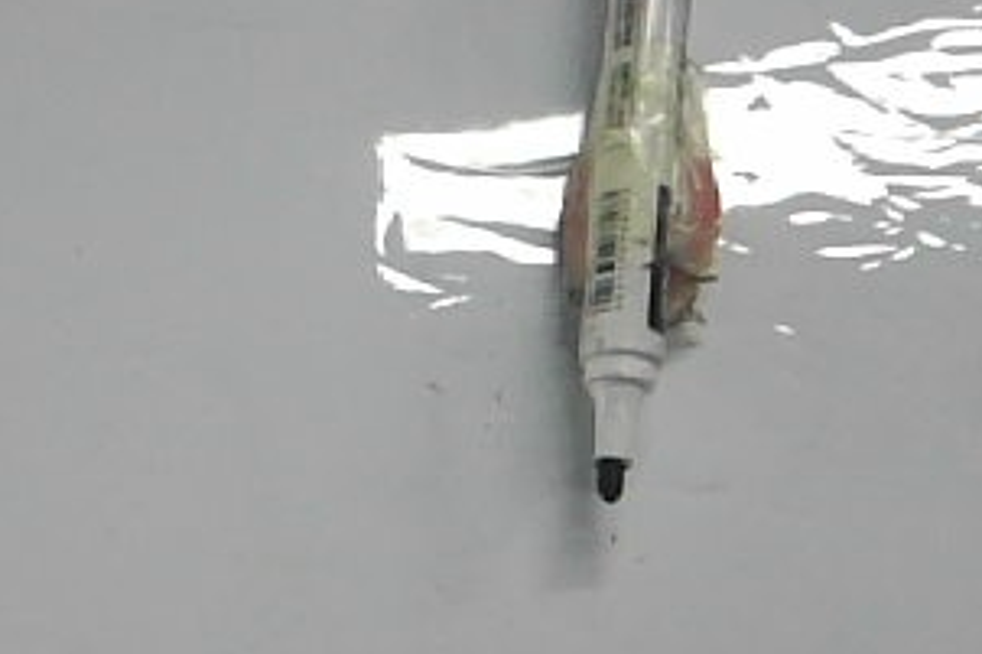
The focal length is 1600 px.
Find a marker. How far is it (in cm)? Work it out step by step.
Location: (632, 167)
Endpoints: (583, 160), (681, 163)
Size in pixels = √((681 - 583)² + (163 - 160)²) = 98 px
Physical size ≈ 1.8 cm
Depth = focal length × physical size / size in pixels = 1600 × 1.8 / 98 = 29.4 cm
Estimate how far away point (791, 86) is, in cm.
32.3
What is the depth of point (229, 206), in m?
0.33
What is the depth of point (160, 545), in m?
0.31
